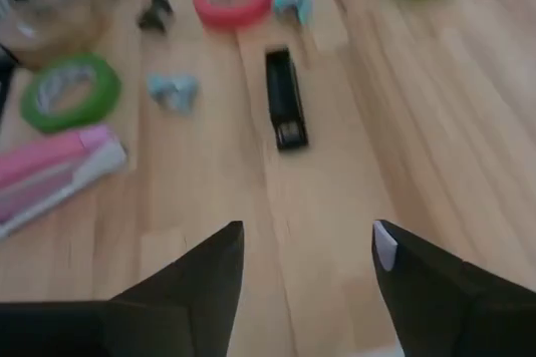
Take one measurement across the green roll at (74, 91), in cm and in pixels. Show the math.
Physical size ≈ 12.5 cm
Edges: (20, 105), (119, 81)
Size in the image = √((119 − 20)² + (105 − 81)²) = 102 px
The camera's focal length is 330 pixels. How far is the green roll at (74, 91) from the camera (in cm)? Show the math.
Distance from the camera = focal length × physical size ÷ size in the image = 330 × 12.5 ÷ 102 = 40.4 cm
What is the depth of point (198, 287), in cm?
6.3
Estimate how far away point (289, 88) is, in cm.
32.4
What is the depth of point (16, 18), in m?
0.466
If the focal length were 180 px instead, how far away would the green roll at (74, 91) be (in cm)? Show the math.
Distance from the camera = focal length × physical size ÷ size in the image = 180 × 12.5 ÷ 102 = 22.1 cm
